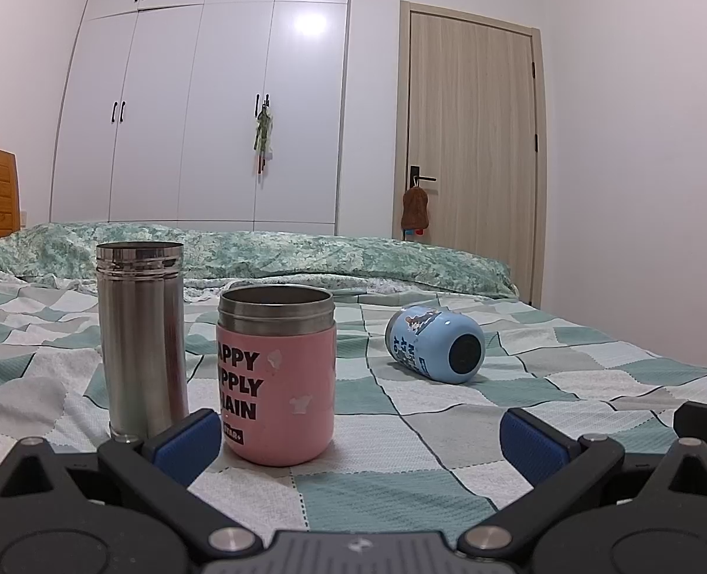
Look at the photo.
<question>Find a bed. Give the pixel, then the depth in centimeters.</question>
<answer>[411, 493], 23.7 centimetres</answer>
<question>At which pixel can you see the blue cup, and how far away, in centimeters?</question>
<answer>[434, 343], 47.7 centimetres</answer>
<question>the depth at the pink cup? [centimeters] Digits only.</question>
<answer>26.4</answer>
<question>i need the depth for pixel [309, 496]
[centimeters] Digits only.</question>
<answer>23.1</answer>
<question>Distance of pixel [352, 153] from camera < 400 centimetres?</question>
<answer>Yes</answer>
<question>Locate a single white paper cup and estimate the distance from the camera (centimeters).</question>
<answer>Not in frame</answer>
